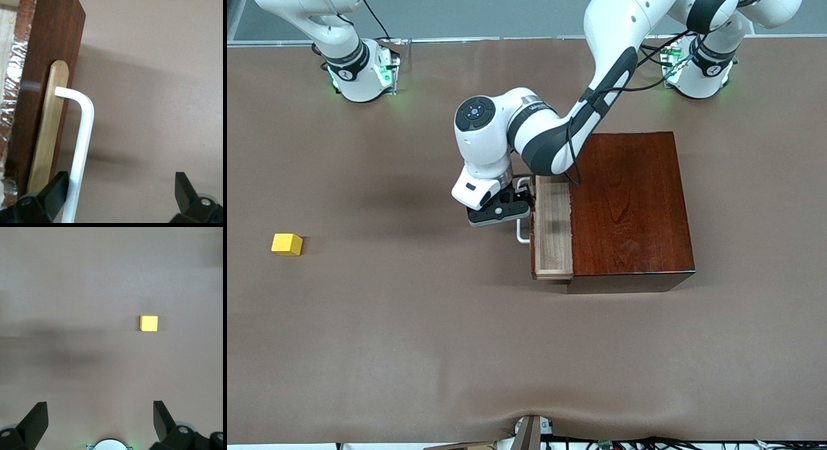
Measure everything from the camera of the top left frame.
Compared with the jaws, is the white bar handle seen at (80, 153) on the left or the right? Left.
